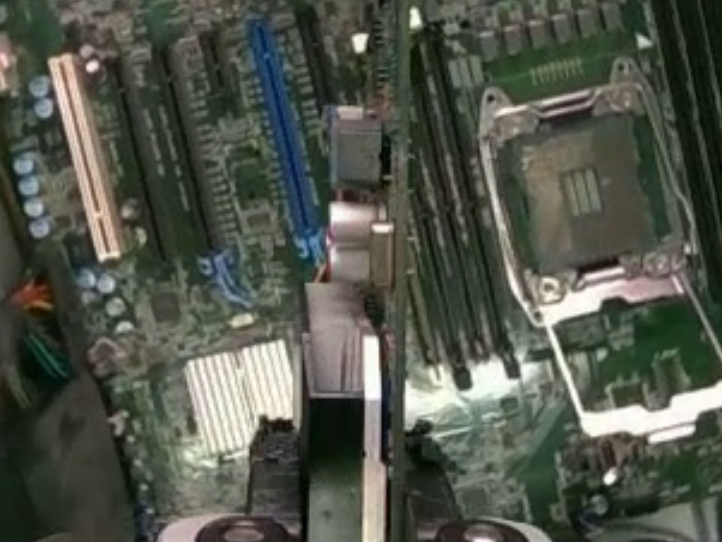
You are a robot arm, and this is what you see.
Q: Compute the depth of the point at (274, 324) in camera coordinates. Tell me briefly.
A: 40.5 centimetres.
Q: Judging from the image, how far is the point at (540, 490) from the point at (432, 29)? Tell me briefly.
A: Straight line: 20.3 centimetres.
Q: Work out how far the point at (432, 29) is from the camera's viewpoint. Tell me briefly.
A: The camera is 37.8 centimetres from the point at (432, 29).
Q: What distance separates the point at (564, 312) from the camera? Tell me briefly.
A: 39.9 centimetres, roughly.
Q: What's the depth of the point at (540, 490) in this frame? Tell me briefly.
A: It's about 42.5 centimetres away.
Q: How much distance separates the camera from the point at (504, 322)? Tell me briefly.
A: About 41.0 centimetres from the camera.
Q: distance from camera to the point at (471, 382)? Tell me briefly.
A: It's about 40.3 centimetres away.
